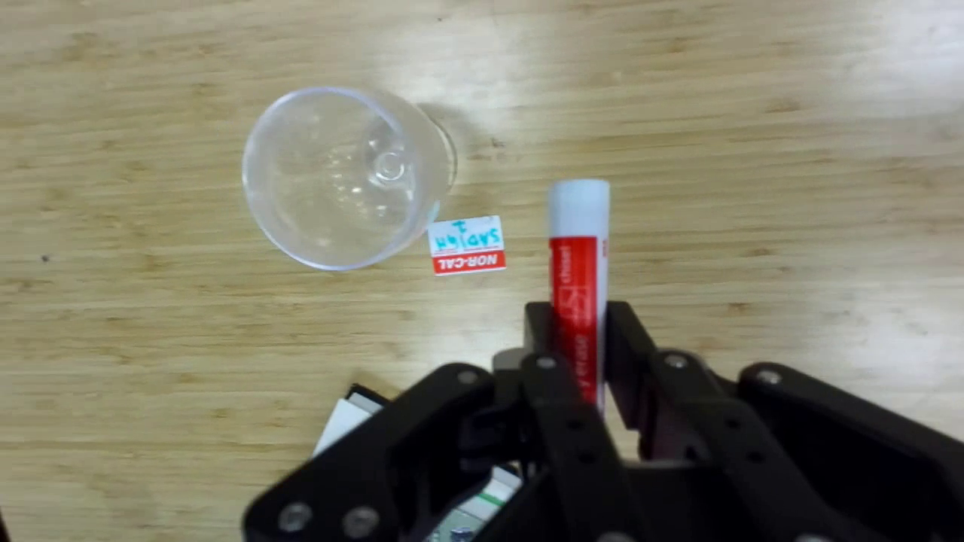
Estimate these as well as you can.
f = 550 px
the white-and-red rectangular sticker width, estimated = 5.2 cm.
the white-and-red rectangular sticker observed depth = 38.1 cm.
